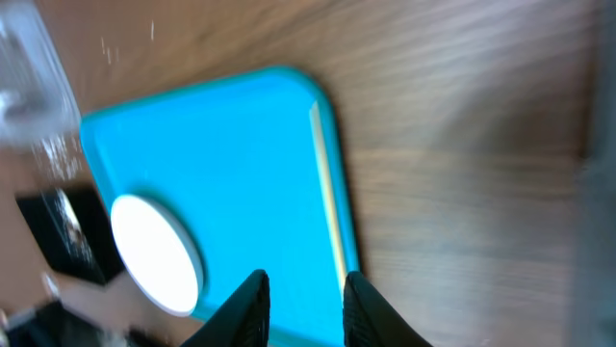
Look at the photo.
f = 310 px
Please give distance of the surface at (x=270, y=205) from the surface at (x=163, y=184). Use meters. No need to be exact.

~0.18 m

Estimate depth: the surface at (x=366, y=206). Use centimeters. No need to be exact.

~26 cm

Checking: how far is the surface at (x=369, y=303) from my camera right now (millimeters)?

~71 mm

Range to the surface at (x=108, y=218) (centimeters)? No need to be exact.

~52 cm

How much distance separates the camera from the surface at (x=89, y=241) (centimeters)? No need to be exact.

~50 cm

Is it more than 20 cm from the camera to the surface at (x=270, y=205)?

yep

